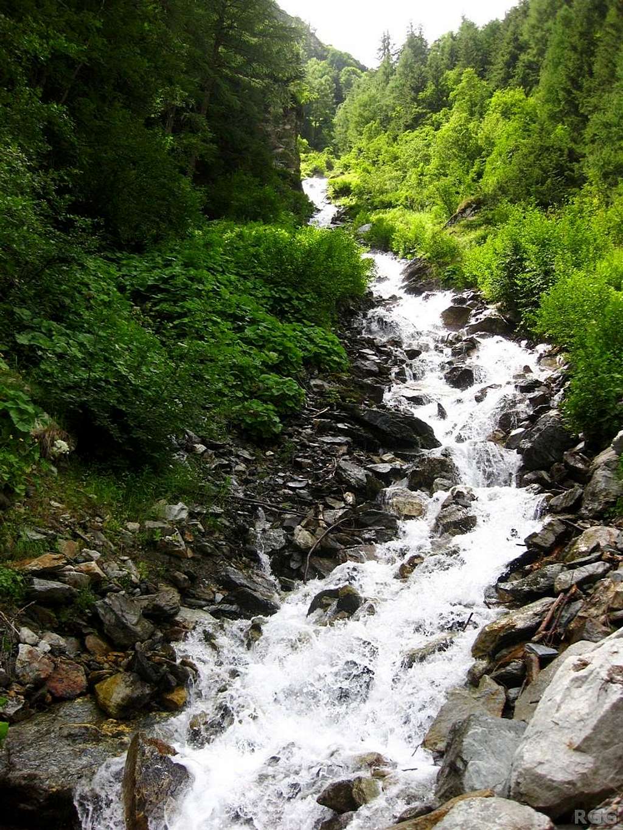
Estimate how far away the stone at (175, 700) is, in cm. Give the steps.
Edges: (162, 698), (189, 698)
Real size ≈ 24.1 cm
Size in pixels = 189 − 162 = 27 px
Focal length ≈ 540 px
Depth = focal length × real size / size in pixels = 540 × 24.1 / 27 = 482.0 cm
